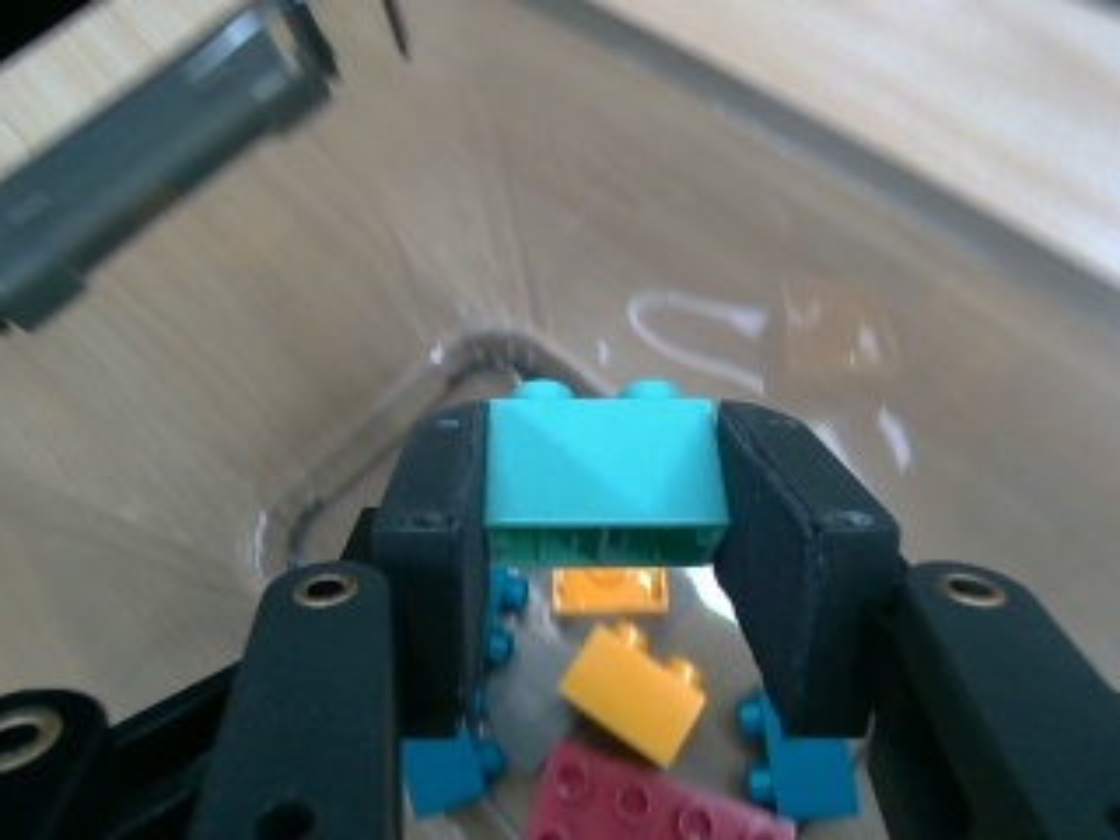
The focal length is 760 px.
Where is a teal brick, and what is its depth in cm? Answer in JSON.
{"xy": [607, 470], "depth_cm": 9.9}
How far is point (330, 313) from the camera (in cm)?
28.6
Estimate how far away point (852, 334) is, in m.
0.26
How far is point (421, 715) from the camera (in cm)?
7.5
